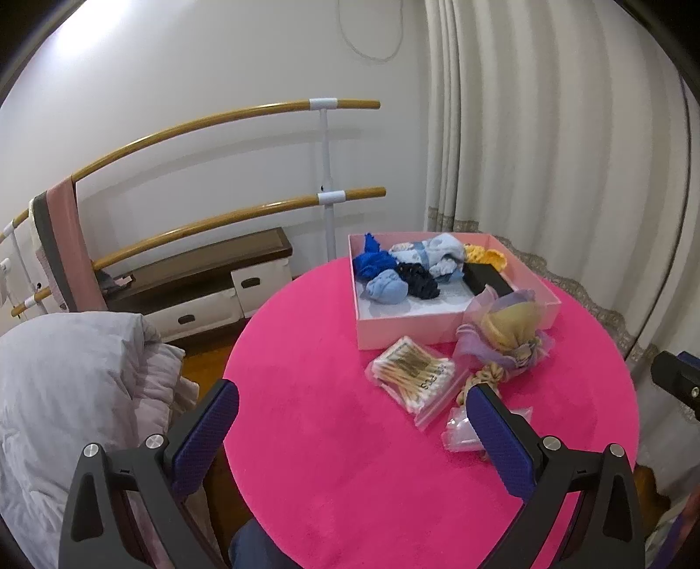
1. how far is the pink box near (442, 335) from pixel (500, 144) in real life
Approximately 1.249m
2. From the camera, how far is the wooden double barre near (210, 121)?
Approximately 0.892m
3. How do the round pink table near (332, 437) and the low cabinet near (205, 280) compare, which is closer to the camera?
The round pink table
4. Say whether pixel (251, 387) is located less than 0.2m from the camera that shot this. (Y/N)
N
